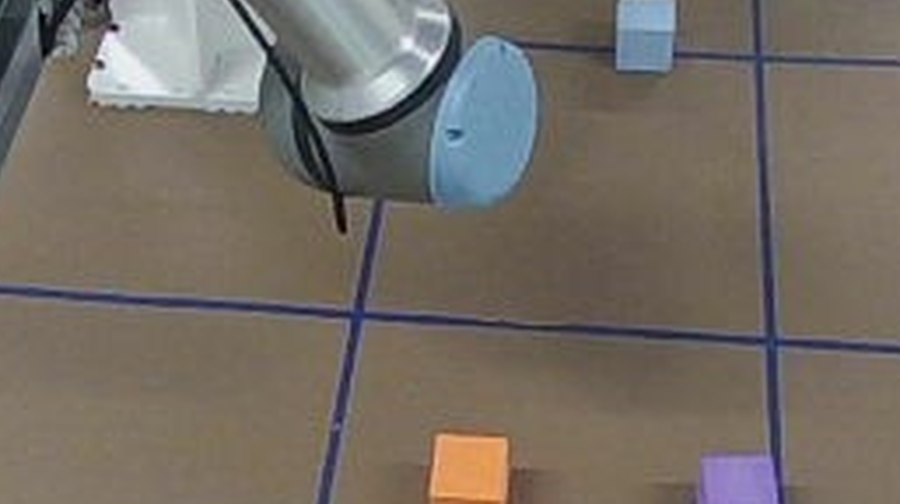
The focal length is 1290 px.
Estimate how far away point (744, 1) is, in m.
1.510
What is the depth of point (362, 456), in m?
1.156
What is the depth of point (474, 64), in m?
0.845
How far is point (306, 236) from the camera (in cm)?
130.5
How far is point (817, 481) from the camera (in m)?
1.147
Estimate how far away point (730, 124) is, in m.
1.397
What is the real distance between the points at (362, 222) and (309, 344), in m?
0.158
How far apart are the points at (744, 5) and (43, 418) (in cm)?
89.8
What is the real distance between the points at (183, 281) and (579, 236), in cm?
39.4
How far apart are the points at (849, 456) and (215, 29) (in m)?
0.805
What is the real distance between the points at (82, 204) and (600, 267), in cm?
53.8
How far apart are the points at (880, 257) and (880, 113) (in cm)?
20.2
